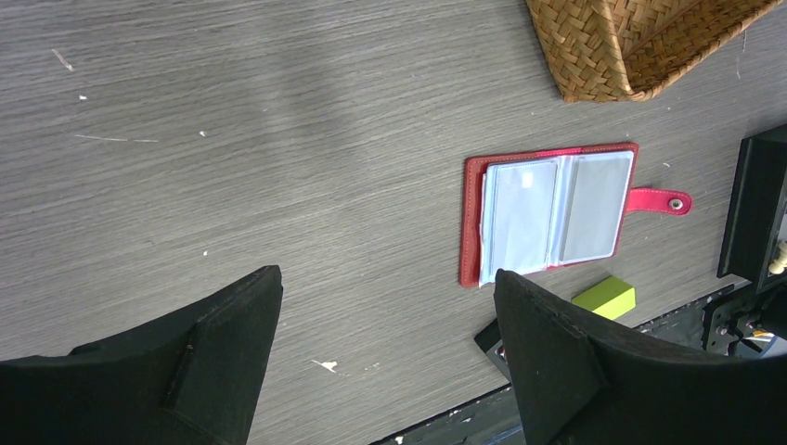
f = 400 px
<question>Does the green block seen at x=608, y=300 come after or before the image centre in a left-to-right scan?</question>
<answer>After.</answer>
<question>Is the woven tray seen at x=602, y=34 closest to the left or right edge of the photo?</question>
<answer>Right.</answer>
